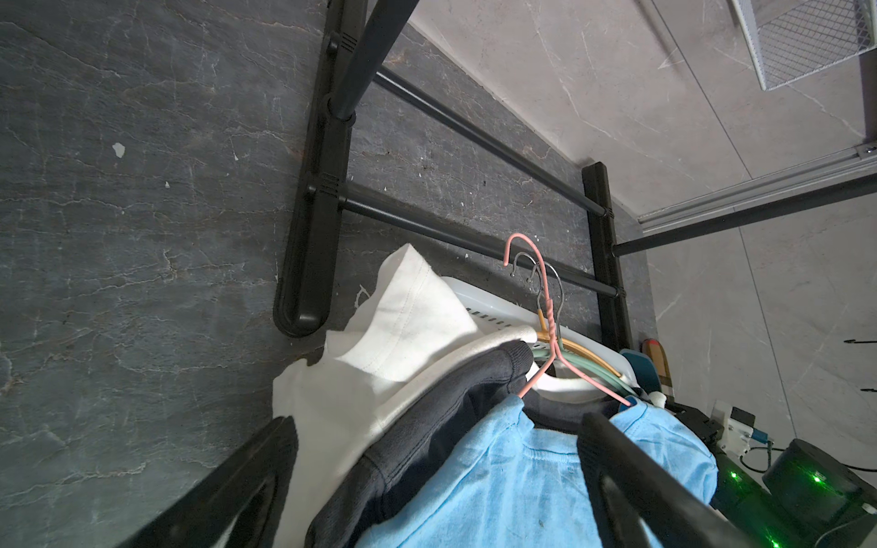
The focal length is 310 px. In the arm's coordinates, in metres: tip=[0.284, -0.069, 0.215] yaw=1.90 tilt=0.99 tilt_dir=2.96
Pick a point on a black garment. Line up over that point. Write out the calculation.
Black garment: at (403, 459)
Where the gripper would land: (289, 402)
Error right in the image ≈ 0.028 m
Error up in the image ≈ -0.020 m
Image right, in the arm's axes = (cos(yaw), sin(yaw)) = (cos(1.90), sin(1.90)) = (-0.323, 0.946)
Image up, in the arm's axes = (-sin(yaw), cos(yaw)) = (-0.946, -0.323)
Move = error right * image right + error up * image up = 0.028 * (-0.323, 0.946) + (-0.020) * (-0.946, -0.323) = (0.010, 0.033) m
New position = tip + move = (0.284, -0.069) + (0.010, 0.033) = (0.294, -0.036) m
Length of the move = sqrt(0.010^2 + 0.033^2) = 0.034 m
Lined up to begin with (within 0.02 m)? 0.034 >= 0.02, so no
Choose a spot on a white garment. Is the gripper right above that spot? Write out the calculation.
White garment: at (409, 335)
Where the gripper would land: (289, 402)
Error right in the image ≈ 0.038 m
Error up in the image ≈ 0.040 m
Image right, in the arm's axes = (cos(yaw), sin(yaw)) = (cos(1.90), sin(1.90)) = (-0.323, 0.946)
Image up, in the arm's axes = (-sin(yaw), cos(yaw)) = (-0.946, -0.323)
Move = error right * image right + error up * image up = 0.038 * (-0.323, 0.946) + 0.040 * (-0.946, -0.323) = (-0.050, 0.023) m
New position = tip + move = (0.284, -0.069) + (-0.050, 0.023) = (0.234, -0.046) m
Length of the move = sqrt((-0.050)^2 + 0.023^2) = 0.055 m
Lined up (within 0.02 m)? 0.055 >= 0.02, so no
